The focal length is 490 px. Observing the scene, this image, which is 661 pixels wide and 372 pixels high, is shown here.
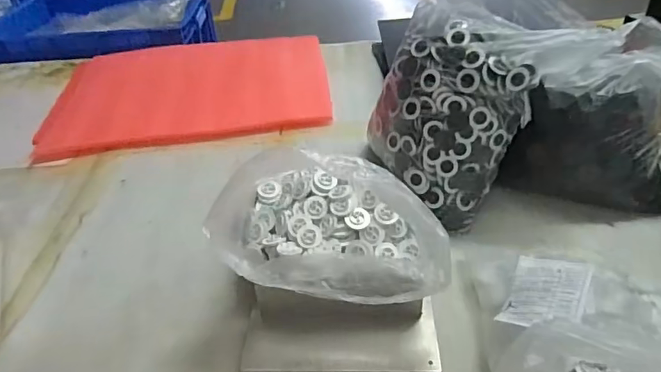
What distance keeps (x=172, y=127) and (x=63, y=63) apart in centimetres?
46.6

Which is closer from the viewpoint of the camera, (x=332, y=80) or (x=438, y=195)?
(x=438, y=195)

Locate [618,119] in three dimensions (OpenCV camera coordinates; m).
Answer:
(0.350, -0.080, 0.591)

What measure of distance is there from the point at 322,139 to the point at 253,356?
0.398 m

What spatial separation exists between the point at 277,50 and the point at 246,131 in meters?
0.289

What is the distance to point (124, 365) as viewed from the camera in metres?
0.502

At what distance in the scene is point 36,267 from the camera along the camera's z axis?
623 mm

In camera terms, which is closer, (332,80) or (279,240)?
(279,240)

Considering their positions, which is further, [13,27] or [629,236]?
[13,27]

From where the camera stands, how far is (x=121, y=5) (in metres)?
1.491

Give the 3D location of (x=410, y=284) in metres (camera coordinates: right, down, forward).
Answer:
(0.072, 0.089, 0.442)

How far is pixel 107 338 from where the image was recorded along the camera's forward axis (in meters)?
0.531

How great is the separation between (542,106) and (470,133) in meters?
0.107

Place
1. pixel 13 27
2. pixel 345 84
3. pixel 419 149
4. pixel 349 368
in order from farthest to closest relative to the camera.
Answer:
1. pixel 13 27
2. pixel 345 84
3. pixel 419 149
4. pixel 349 368

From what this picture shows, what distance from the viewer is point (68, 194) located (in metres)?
0.738

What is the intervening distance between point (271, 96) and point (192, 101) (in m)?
0.155

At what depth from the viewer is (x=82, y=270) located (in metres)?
0.618

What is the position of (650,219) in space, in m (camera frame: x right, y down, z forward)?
(0.417, 0.044, 0.635)

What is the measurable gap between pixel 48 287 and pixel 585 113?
686mm

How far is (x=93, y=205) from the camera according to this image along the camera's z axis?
718 millimetres

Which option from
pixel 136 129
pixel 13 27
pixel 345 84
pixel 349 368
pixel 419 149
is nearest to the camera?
pixel 349 368

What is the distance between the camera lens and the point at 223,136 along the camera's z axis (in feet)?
2.812

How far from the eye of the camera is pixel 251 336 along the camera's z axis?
52.9cm
